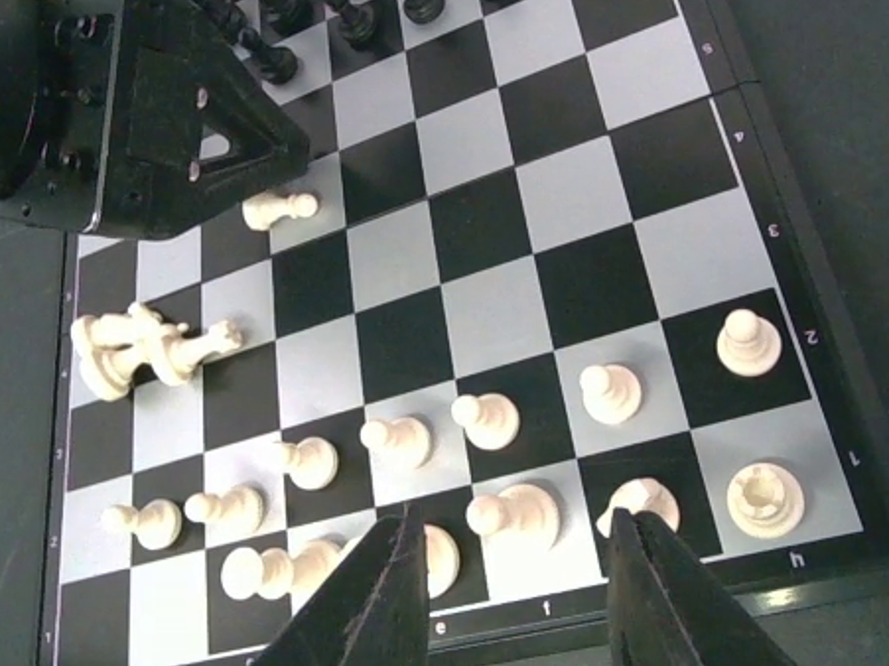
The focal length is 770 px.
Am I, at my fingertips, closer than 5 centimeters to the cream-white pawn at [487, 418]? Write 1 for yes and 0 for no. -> 0
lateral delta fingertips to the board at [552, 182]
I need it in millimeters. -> The lateral offset of the board at [552, 182] from the gripper fingertips is 12 millimeters to the right.
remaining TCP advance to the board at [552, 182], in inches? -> Looking down the gripper's axis, the fingertips are behind the board at [552, 182] by 6.3 inches.
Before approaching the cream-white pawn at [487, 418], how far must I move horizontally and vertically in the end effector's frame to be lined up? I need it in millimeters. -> The sideways and vertical offset from the gripper's axis to the cream-white pawn at [487, 418] is 7 millimeters to the left and 52 millimeters down.
